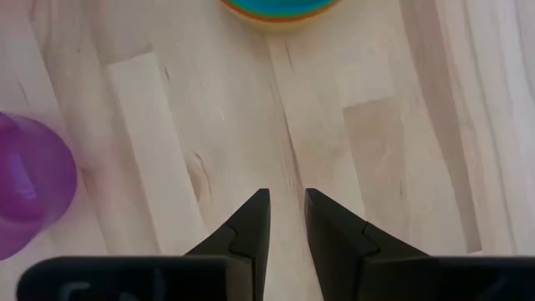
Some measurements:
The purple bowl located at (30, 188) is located 25 cm from the end effector's fingertips.
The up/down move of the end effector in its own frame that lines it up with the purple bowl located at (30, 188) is 6 cm down.
